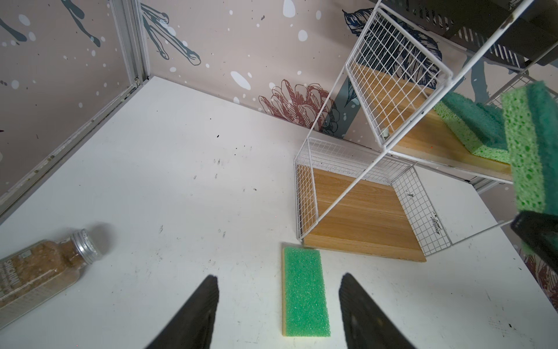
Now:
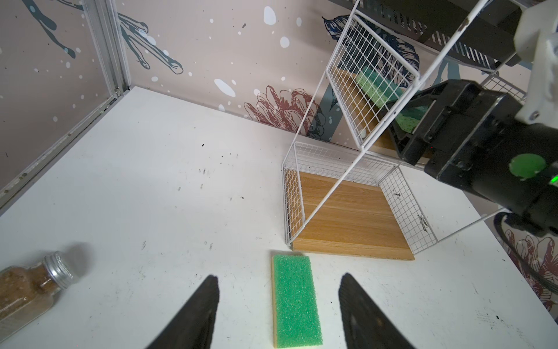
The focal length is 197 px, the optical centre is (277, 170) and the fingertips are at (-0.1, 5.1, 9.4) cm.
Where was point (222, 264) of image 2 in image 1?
[234, 253]
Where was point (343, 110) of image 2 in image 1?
[363, 107]
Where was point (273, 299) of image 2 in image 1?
[282, 289]
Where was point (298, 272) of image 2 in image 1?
[308, 265]
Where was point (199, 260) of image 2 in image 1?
[213, 247]
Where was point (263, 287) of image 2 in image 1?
[273, 277]
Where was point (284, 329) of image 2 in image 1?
[293, 318]
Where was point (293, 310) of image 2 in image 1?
[302, 301]
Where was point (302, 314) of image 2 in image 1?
[310, 305]
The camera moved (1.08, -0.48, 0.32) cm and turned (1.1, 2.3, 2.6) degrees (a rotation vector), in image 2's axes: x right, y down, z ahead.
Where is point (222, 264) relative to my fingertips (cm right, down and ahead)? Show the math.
Same point in image 1: (234, 253)
Lens distortion: small
With the camera's turn undone = (234, 253) rotated by (-1.1, -2.3, -2.6) degrees = (229, 260)
Disparity in x = 229 - 222 = 7 px, too small to triangulate
Estimated depth ~ 32.0 cm
Right of the camera ~ -9.1 cm
Down from the camera ~ 14.4 cm
From the fingertips = (right, down, depth) - fingertips = (-9.1, 14.4, 32.0) - (-0.1, 5.1, 9.4) = (-9.0, 9.3, 22.6) cm
Between the fingers? no
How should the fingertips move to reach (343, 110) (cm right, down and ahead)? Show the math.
Same point in image 1: (363, 107)
Lens distortion: small
With the camera's turn undone = (363, 107) rotated by (-1.1, -2.3, -2.6) degrees = (350, 109)
Disparity in x = 350 - 343 = 7 px, too small to triangulate
Estimated depth ~ 26.1 cm
Right of the camera ~ 8.7 cm
Down from the camera ~ -7.4 cm
From the fingertips = (right, down, depth) - fingertips = (8.7, -7.4, 26.1) - (-0.1, 5.1, 9.4) = (8.8, -12.5, 16.7) cm
Between the fingers? no
